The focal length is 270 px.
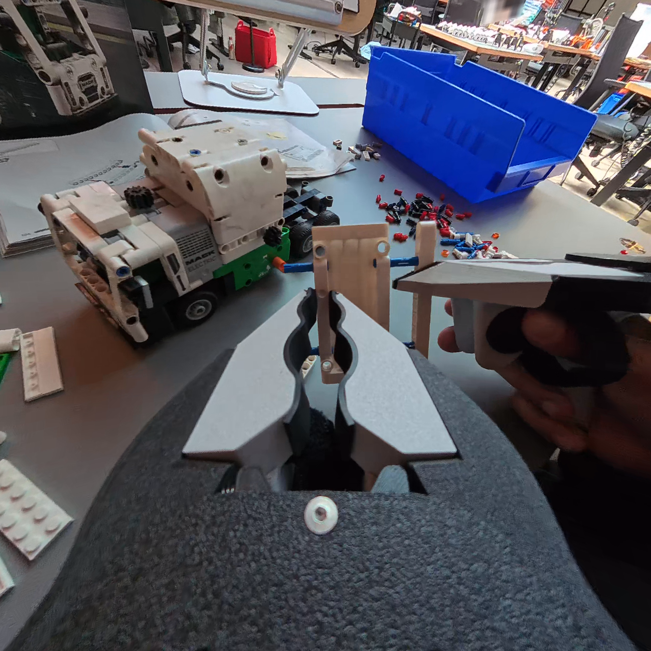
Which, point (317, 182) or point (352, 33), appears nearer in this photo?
point (317, 182)

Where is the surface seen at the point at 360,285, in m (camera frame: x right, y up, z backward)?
(0.019, 0.022, -0.148)

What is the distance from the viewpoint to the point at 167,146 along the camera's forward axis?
14.8 cm

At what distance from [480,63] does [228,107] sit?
3.261m

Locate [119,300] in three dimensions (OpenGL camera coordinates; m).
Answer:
(-0.103, 0.013, -0.137)

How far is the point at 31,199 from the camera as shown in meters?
0.235

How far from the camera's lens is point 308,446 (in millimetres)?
159

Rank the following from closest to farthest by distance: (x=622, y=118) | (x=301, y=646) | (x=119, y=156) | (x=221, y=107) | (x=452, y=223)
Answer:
(x=301, y=646) < (x=119, y=156) < (x=452, y=223) < (x=221, y=107) < (x=622, y=118)

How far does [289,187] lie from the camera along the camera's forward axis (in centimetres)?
27.3

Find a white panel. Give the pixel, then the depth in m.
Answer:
[352, 268], 0.145 m

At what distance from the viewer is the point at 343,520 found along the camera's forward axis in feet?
0.162

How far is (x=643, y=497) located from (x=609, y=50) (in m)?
3.412

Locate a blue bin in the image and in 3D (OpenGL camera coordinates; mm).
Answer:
[458, 123], at (173, 264, -357)

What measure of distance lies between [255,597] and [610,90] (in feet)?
10.916

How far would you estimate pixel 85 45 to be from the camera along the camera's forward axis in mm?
279

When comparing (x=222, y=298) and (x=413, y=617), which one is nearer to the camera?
(x=413, y=617)

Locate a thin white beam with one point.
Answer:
(326, 324)

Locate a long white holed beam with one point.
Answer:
(424, 246)

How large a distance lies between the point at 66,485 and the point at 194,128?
206 millimetres

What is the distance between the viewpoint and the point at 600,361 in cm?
12.3

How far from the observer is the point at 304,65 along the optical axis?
3484mm
